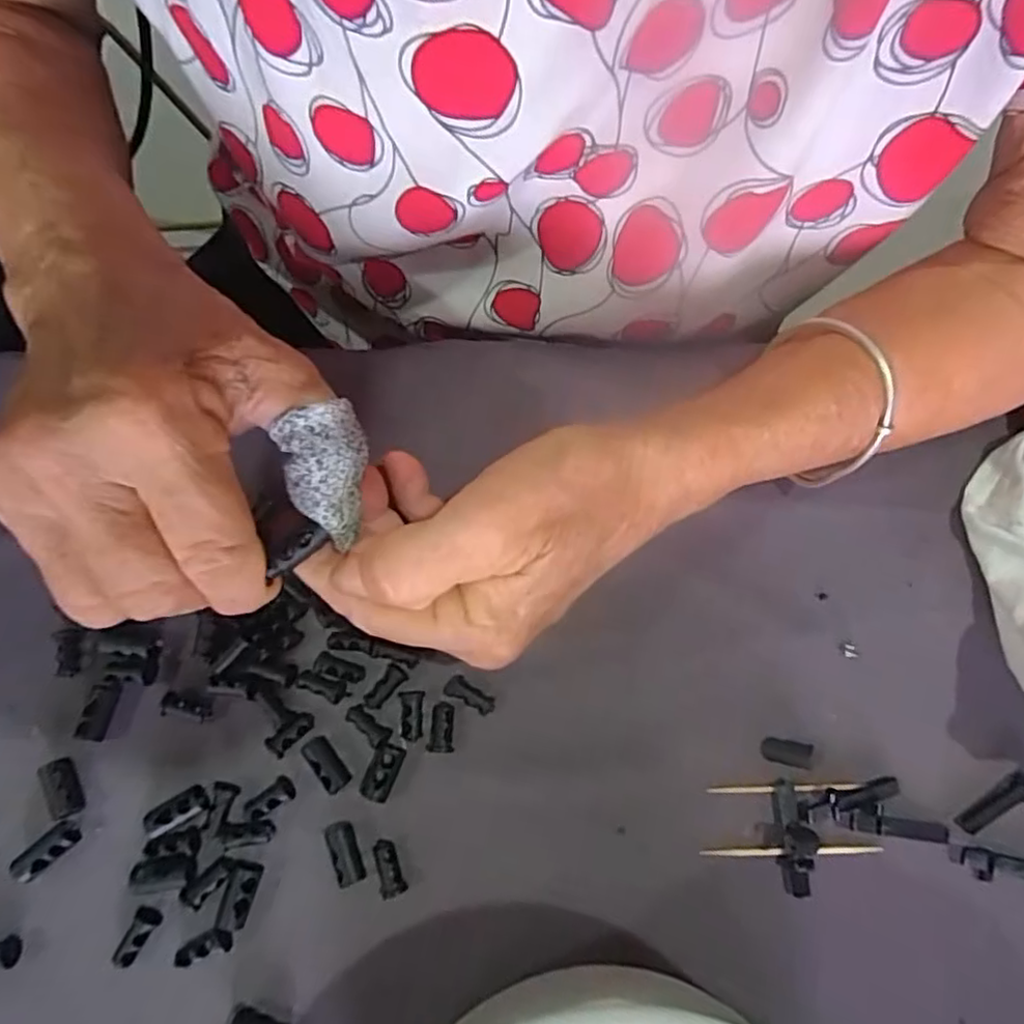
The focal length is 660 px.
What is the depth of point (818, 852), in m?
0.224
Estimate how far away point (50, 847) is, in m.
0.213
